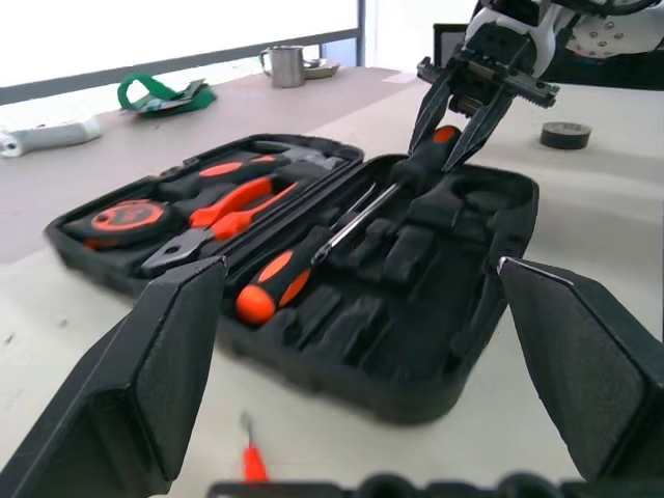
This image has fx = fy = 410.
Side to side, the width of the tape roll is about 49 mm.
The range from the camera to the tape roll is 444 mm.
